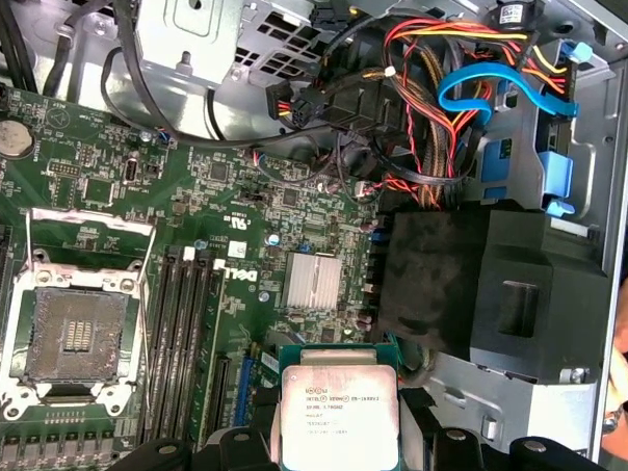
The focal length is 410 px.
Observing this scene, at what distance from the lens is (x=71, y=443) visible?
251mm

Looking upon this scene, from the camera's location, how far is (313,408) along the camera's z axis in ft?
0.460

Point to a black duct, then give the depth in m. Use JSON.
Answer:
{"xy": [481, 301], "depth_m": 0.254}

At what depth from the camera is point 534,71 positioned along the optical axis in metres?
0.250

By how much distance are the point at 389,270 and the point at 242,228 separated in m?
0.121

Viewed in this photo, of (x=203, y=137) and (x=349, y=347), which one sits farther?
(x=203, y=137)

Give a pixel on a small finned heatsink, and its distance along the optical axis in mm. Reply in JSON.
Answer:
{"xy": [317, 278], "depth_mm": 326}

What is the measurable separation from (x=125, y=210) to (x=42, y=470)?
0.168 metres

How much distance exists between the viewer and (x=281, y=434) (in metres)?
0.139

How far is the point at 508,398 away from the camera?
0.252 metres

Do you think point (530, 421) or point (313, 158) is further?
point (313, 158)

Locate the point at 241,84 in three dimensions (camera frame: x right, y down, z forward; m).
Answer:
(-0.056, -0.116, 0.319)

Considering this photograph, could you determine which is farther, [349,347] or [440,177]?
[440,177]

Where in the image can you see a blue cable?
[487,70]

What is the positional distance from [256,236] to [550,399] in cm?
22.2

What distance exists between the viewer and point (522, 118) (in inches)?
10.85

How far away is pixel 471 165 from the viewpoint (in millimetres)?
297

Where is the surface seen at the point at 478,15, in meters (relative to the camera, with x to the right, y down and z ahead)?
(0.104, -0.139, 0.259)

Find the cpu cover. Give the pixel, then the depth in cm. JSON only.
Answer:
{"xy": [85, 217], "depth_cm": 25.8}

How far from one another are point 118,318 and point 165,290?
3.4 cm

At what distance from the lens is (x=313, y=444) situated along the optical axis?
0.458ft
